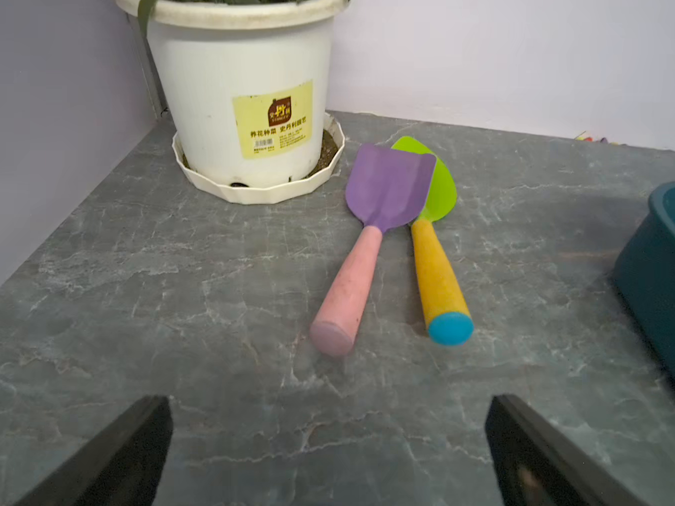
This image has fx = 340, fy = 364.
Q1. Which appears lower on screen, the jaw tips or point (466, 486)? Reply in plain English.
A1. Point (466, 486) is lower in the frame.

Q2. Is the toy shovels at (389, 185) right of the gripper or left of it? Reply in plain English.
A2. Right, no doubt.

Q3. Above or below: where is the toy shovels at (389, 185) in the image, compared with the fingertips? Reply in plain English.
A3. In the image, the toy shovels at (389, 185) is above the fingertips.

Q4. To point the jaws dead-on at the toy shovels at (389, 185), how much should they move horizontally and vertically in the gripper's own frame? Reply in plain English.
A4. You'd move 6.3 cm right and 2.1 cm down.

